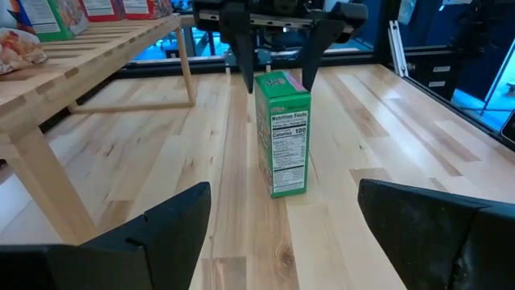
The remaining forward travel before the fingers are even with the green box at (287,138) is one hundred sixty-three millimetres.
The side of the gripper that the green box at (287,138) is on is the right.
